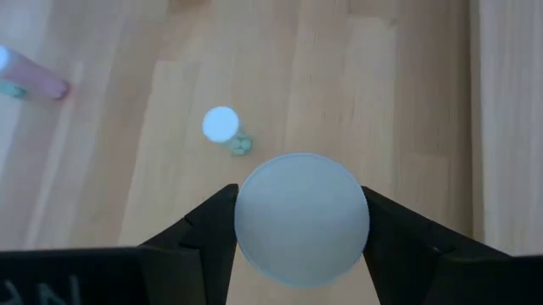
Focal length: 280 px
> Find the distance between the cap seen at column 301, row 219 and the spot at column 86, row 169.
Roughly 10.3 in
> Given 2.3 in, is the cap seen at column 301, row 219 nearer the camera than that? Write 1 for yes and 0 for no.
0
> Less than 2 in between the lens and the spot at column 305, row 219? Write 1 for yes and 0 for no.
0
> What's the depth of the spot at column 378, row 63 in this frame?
Roughly 10.1 in
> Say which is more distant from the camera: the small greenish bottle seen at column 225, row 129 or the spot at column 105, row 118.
The spot at column 105, row 118
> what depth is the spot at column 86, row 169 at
Roughly 10.5 in
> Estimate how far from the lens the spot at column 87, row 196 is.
Roughly 10.3 in
